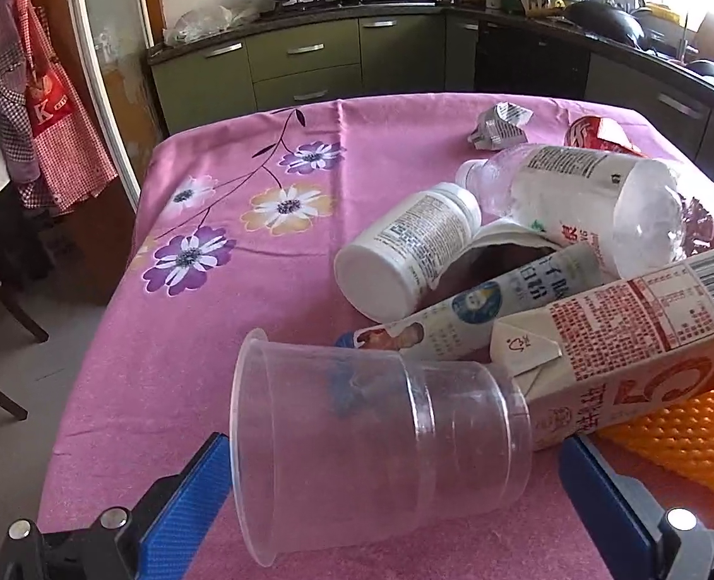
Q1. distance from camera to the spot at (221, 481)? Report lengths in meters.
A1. 0.097 meters

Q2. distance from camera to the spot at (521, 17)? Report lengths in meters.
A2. 1.059 meters

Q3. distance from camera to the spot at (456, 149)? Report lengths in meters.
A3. 0.340 meters

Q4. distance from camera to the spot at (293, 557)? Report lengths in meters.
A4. 0.120 meters

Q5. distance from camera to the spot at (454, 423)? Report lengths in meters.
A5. 0.097 meters

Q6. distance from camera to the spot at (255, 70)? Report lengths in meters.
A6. 1.396 meters

